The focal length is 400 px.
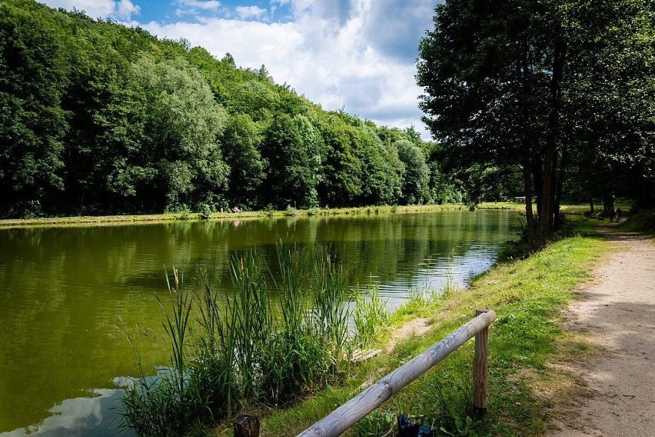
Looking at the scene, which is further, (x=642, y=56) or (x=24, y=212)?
(x=24, y=212)

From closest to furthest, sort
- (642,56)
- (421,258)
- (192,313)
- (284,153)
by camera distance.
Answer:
1. (192,313)
2. (642,56)
3. (421,258)
4. (284,153)

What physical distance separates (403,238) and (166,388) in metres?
22.6

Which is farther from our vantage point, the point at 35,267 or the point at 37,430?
the point at 35,267

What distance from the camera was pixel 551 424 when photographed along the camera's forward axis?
3.85 metres

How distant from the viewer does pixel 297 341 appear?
20.2 ft

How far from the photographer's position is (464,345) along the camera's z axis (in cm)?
600

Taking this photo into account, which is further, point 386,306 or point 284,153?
point 284,153

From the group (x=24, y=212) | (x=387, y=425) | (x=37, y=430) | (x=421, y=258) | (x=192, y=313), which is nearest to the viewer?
(x=387, y=425)

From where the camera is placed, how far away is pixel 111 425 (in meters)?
5.46

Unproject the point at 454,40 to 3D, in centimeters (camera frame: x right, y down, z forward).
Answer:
(560, -784, 1778)

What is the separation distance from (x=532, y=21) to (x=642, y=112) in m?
5.21

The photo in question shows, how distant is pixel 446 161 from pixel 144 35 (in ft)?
239

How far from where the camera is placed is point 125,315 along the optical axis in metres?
9.65

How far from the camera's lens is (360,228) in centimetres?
3438

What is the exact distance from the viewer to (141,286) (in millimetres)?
12562

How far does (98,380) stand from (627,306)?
945cm

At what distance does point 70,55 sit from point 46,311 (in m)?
37.2

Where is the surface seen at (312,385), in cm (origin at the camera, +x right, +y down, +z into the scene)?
(-23, 253, 614)

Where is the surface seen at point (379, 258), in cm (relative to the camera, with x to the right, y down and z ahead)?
(239, 186, 1858)

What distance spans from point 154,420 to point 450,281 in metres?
10.5

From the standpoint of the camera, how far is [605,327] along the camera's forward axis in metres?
6.42

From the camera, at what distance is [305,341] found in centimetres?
632
